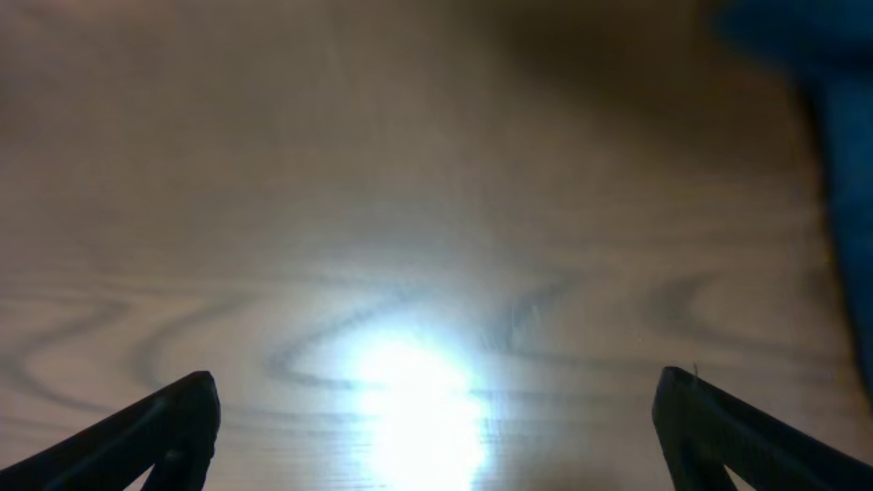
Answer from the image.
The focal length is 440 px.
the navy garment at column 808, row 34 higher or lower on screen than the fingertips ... higher
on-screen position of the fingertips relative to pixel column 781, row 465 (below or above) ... above
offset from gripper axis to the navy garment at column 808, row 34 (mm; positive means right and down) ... 185, -75
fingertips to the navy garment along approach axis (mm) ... 171
